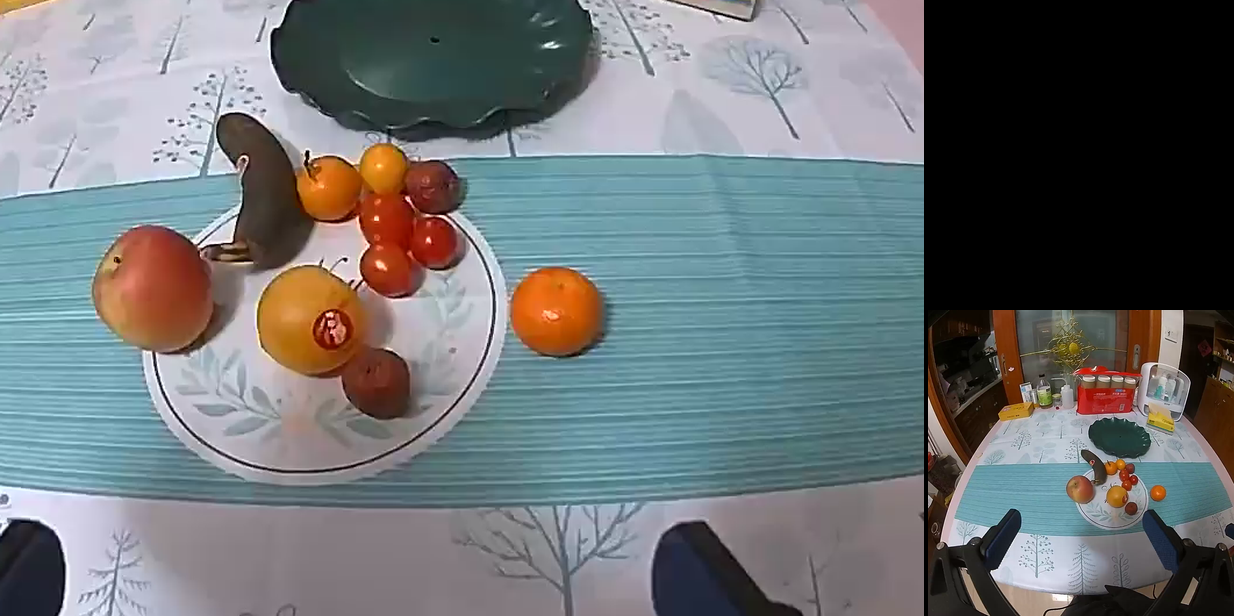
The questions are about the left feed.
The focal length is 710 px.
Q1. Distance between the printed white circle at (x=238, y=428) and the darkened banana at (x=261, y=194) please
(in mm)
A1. 139 mm.

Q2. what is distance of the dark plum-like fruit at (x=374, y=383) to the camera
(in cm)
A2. 33.7 cm.

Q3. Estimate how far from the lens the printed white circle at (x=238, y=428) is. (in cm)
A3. 36.1 cm.

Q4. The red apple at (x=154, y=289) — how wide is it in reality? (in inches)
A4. 2.6 in.

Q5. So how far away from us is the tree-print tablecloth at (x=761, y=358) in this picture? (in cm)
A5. 33.6 cm.

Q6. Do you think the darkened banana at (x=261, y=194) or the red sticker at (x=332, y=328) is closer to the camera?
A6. The red sticker.

